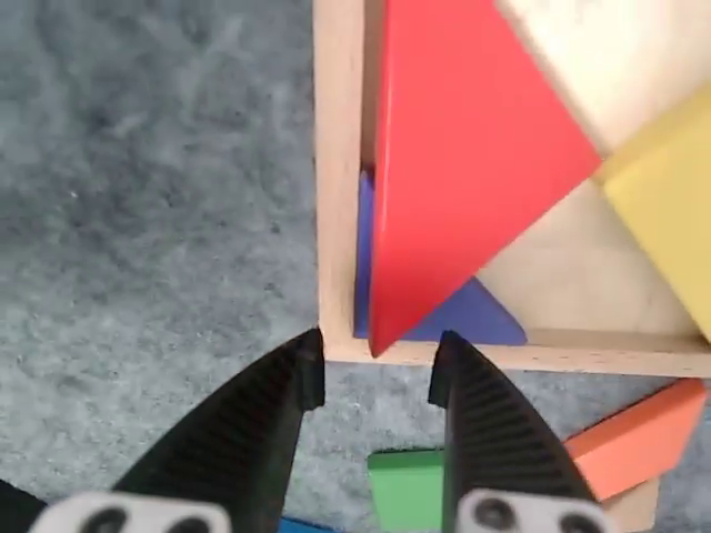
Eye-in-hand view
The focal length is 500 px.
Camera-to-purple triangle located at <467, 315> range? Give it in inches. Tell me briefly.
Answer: Roughly 5.4 inches.
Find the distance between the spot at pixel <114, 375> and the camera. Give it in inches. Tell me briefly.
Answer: I'd say 6.4 inches.
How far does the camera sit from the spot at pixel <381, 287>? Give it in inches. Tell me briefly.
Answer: The depth is 4.6 inches.
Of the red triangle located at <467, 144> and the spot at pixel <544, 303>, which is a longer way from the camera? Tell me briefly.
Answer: The spot at pixel <544, 303>, it's more distant.
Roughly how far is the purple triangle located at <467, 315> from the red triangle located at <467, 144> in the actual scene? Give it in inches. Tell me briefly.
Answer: Best guess: 2.0 inches.
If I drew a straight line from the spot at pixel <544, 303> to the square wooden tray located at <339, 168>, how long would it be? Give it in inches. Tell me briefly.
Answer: 2.8 inches
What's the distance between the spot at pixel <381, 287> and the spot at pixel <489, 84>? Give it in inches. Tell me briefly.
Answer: Looks like 1.9 inches.
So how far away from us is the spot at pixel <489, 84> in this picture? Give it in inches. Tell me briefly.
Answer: 4.0 inches, roughly.
